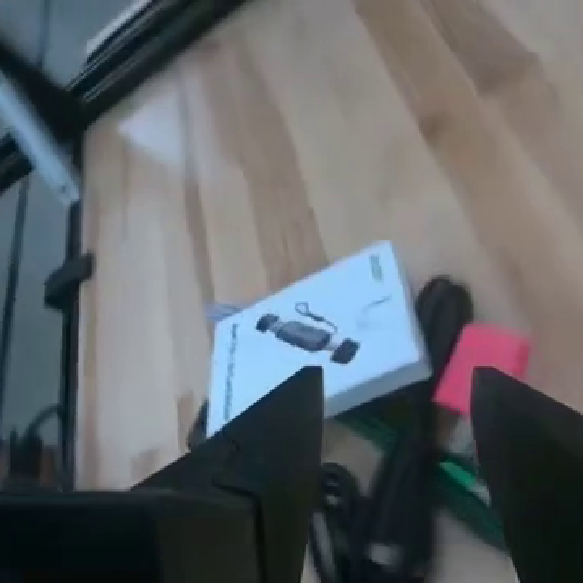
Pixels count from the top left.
Question: What lateral correction lines the TCP up with the white carded package, in inches?
Answer: 0.7 left

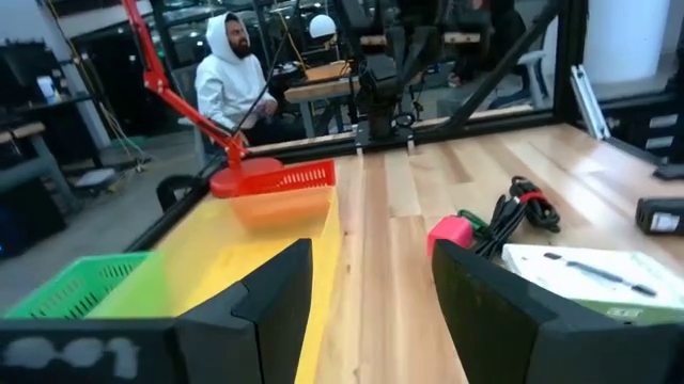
Question: What lateral correction lines the TCP up with the pink charger, in inches?
Answer: 4.0 right

